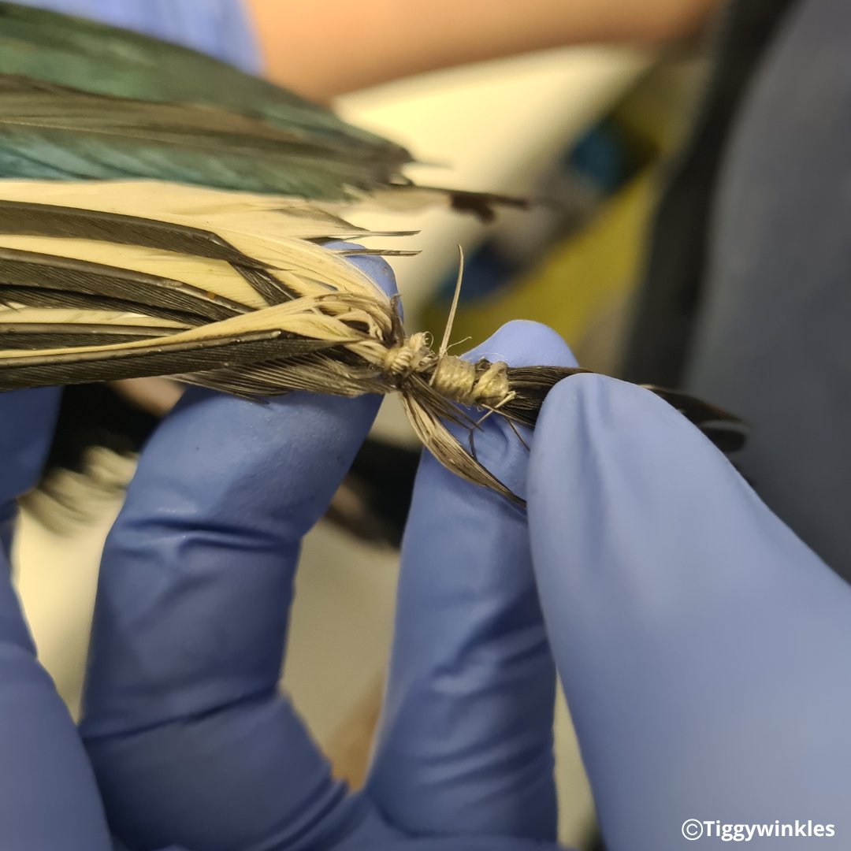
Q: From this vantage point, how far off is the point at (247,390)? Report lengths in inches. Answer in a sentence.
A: From the viewpoint of this photo, the point at (247,390) is 3.9 in away.
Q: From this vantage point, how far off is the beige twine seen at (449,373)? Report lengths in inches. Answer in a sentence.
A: From the viewpoint of this photo, the beige twine seen at (449,373) is 3.7 in away.
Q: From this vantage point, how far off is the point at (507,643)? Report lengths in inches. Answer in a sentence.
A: From the viewpoint of this photo, the point at (507,643) is 4.3 in away.
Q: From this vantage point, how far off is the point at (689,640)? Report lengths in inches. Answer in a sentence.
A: From the viewpoint of this photo, the point at (689,640) is 3.4 in away.
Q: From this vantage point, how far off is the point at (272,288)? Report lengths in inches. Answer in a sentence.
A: From the viewpoint of this photo, the point at (272,288) is 3.9 in away.
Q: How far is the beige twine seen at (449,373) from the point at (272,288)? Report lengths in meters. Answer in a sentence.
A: The direct distance between the beige twine seen at (449,373) and the point at (272,288) works out to 0.024 m.
